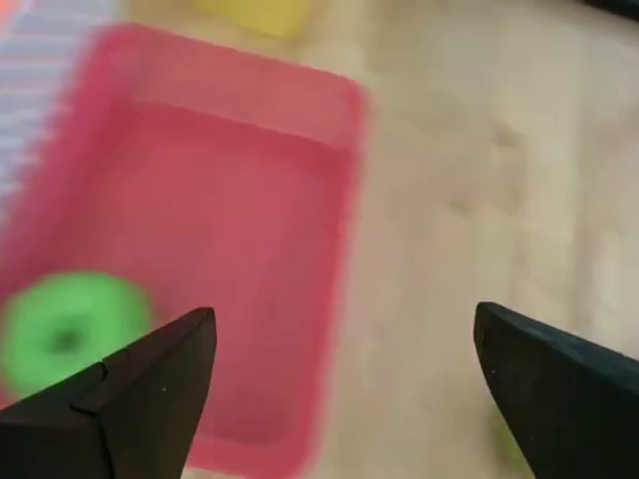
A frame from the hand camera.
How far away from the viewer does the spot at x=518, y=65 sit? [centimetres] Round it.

43 centimetres

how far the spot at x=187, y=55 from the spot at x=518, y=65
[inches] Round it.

12 inches

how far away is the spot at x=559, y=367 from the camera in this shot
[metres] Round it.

0.08 metres

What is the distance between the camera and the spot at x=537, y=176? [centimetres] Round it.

38 centimetres

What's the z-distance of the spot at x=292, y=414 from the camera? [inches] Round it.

11 inches

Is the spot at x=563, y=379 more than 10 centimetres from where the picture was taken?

No

